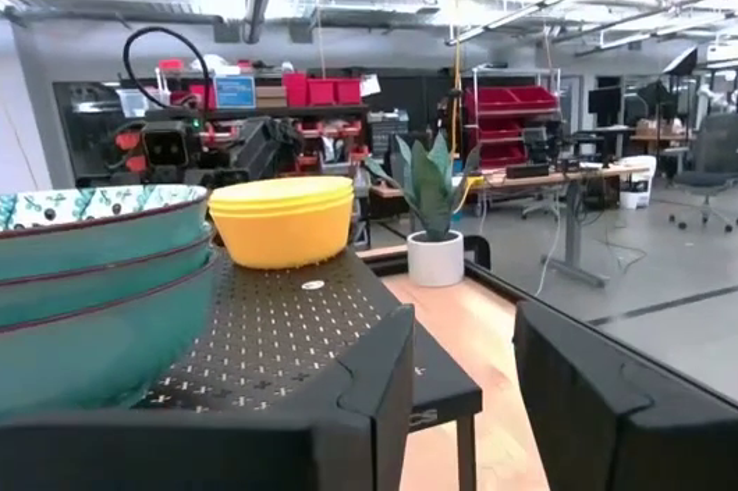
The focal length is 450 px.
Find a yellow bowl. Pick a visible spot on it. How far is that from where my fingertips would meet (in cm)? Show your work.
Where the fingertips would meet: pixel (461, 321), depth ≈ 10.9 cm
Yellow bowl: pixel (273, 241), depth ≈ 34.1 cm
Forward = object depth − fingertip depth = 34.1 − 10.9 = 23.2 cm
Right of the fingertips ≈ -12.0 cm
Down from the fingertips ≈ -2.1 cm
Straight-line distance = √(forward² + right² + down²) = √(23.2² + (-12.0)² + (-2.1)²) = 26.2 cm
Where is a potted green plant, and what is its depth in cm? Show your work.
Position in the image: (435, 245)
Opposite edges: (403, 140), (459, 281)
Size in the image = √((459 − 403)² + (281 − 140)²) = 152 px
Actual size ≈ 25.5 cm
Distance = focal length × actual size ÷ size in the image = 450 × 25.5 ÷ 152 = 75.5 cm
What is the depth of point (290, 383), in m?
0.184
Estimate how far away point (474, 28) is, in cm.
561.3
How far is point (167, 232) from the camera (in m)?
0.156
